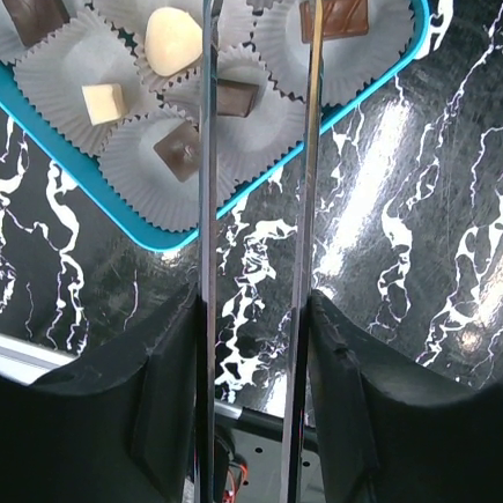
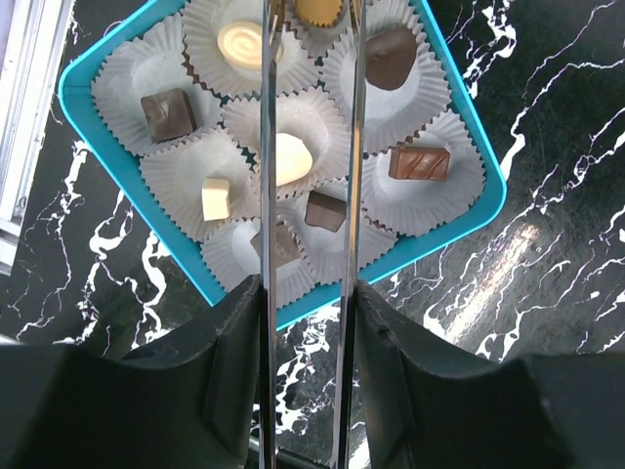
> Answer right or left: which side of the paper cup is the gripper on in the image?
left
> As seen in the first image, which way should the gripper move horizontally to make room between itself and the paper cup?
right
